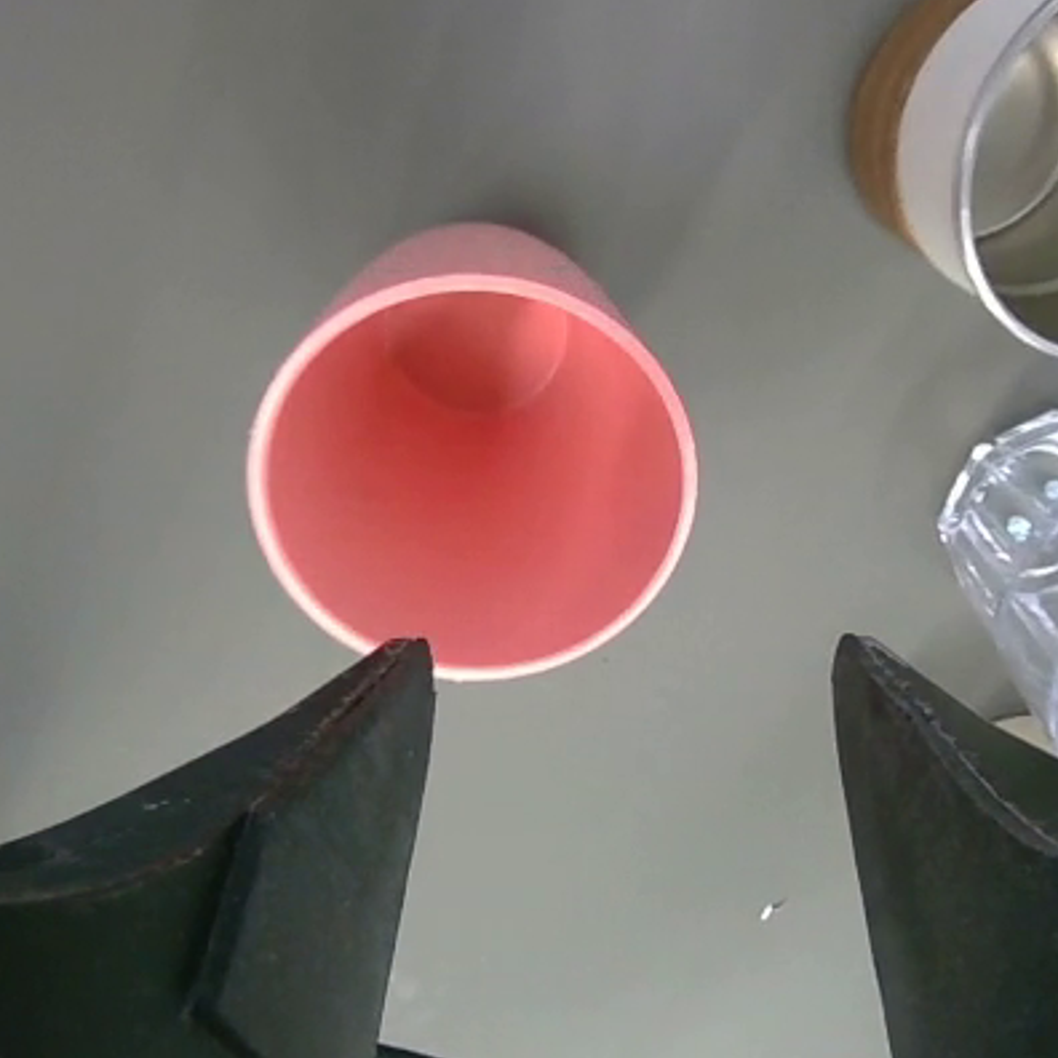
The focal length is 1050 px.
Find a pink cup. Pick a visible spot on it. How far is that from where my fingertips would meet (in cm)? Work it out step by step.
Where the fingertips would meet: pixel (629, 660), depth: about 14.9 cm
Pink cup: pixel (476, 458), depth: about 27.0 cm
Forward = object depth - fingertip depth = 27.0 - 14.9 = 12.1 cm
Right of the fingertips: about -3.9 cm
Down from the fingertips: about -3.7 cm
Total distance = sqrt(forward^2 + right^2 + down^2) = sqrt(12.1^2 + (-3.9)^2 + (-3.7)^2) = 13.2 cm
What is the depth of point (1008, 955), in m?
0.077
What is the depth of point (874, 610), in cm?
33.6
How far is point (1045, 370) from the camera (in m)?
0.305
